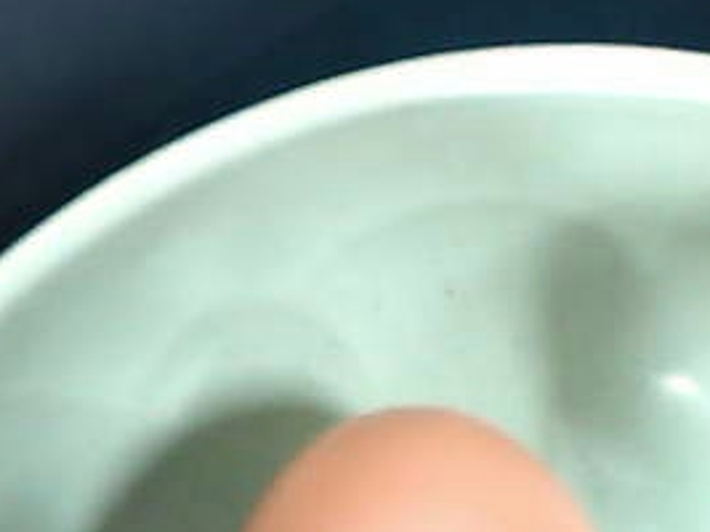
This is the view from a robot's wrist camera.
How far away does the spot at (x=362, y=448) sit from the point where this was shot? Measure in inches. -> The depth is 4.4 inches.
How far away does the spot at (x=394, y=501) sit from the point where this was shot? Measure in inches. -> The depth is 4.2 inches.
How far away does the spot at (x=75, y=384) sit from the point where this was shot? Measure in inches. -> The depth is 4.6 inches.
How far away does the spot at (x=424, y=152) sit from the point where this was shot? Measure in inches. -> The depth is 4.2 inches.
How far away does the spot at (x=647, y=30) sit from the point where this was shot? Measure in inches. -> The depth is 5.9 inches.
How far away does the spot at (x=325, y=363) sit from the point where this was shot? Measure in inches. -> The depth is 5.7 inches.
